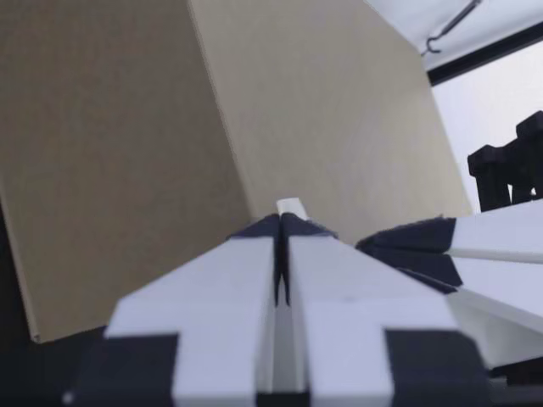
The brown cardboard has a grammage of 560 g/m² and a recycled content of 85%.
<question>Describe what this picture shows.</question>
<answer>A close-up wrist-camera view shows white and black gripper fingers in front of brown cardboard panels, with another white and black device at the right.</answer>
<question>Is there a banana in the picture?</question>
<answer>No, there isn't.</answer>
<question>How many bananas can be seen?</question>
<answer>None</answer>
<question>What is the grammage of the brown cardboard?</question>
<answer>560 g/m²</answer>
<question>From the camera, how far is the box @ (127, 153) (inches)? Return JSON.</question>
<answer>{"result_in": 8.2}</answer>
